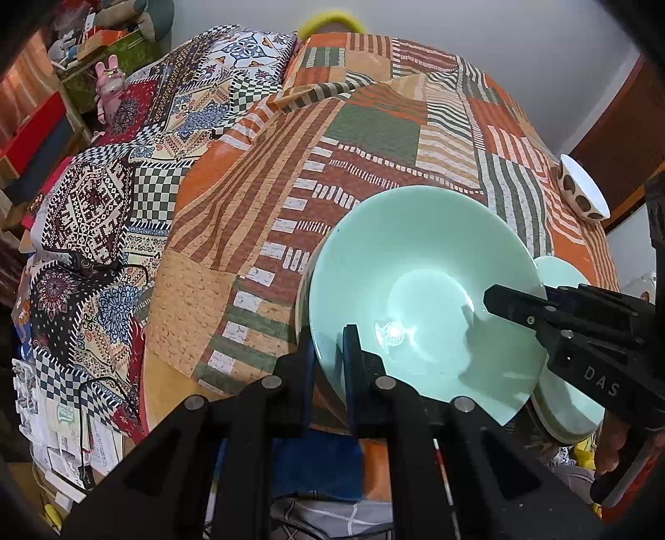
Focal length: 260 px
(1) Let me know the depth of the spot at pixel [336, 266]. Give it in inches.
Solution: 5.2 inches
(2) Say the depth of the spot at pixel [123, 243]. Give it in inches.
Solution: 12.8 inches
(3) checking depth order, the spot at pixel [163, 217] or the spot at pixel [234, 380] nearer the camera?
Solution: the spot at pixel [234, 380]
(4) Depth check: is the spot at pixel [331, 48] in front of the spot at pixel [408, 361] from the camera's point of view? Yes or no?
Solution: no
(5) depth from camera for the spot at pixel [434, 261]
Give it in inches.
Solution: 6.5 inches
